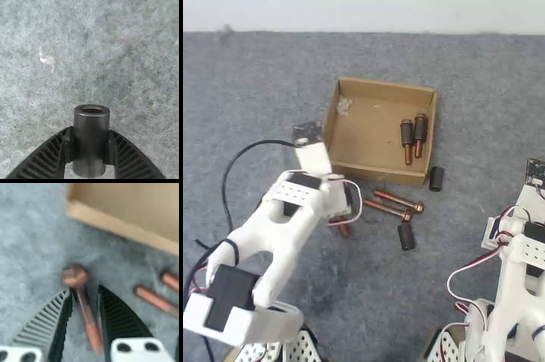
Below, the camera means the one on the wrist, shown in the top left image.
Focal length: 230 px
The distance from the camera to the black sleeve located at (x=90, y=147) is 12 cm.
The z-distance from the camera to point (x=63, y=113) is 14 cm.
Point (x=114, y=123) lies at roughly 14 cm from the camera.
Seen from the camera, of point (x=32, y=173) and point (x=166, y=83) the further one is point (x=166, y=83).
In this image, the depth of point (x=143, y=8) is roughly 13 cm.
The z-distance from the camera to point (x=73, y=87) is 14 cm.
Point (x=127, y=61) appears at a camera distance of 13 cm.
